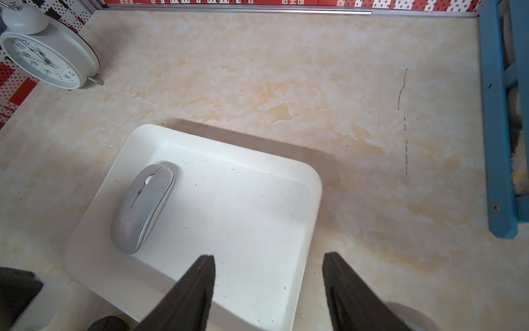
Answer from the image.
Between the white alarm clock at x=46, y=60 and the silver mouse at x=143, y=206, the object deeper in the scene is the white alarm clock.
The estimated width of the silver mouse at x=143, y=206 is 2.1 inches.
